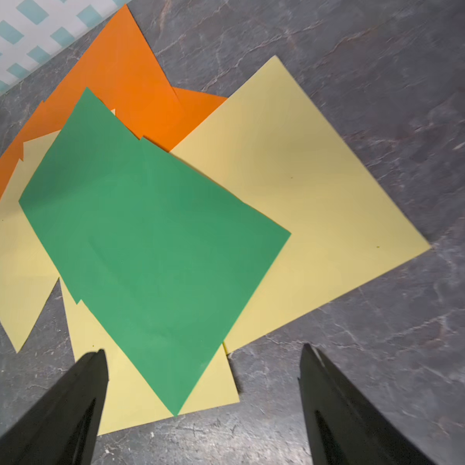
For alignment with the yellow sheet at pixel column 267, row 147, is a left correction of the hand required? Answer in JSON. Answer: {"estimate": false}
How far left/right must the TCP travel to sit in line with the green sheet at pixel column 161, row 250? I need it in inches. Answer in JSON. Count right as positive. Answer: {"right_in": -1.6}
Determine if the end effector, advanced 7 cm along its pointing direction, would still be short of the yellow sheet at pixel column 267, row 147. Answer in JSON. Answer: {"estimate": true}
